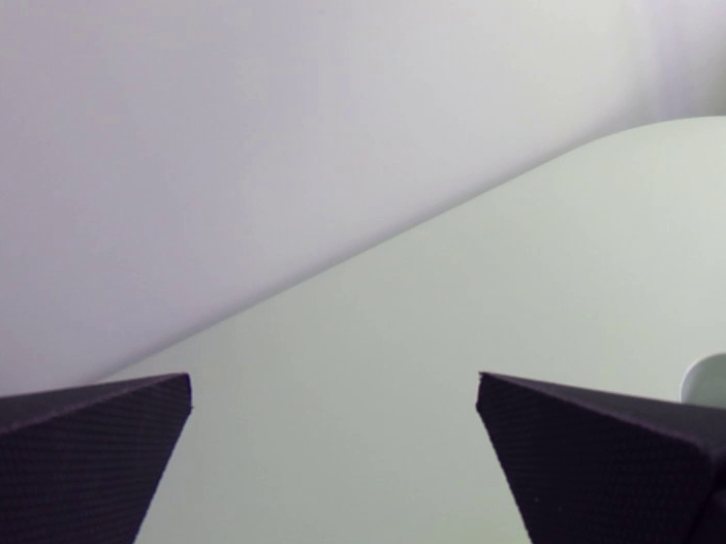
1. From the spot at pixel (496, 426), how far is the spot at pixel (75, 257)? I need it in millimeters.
Roughly 668 millimeters.
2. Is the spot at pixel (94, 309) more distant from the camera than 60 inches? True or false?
False.
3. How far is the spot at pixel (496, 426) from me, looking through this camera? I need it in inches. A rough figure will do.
Roughly 4 inches.
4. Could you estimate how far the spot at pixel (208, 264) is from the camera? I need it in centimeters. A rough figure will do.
Roughly 67 centimeters.
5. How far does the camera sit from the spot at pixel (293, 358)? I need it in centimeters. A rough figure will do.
Roughly 57 centimeters.
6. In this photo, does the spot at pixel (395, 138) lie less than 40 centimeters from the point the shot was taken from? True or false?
False.
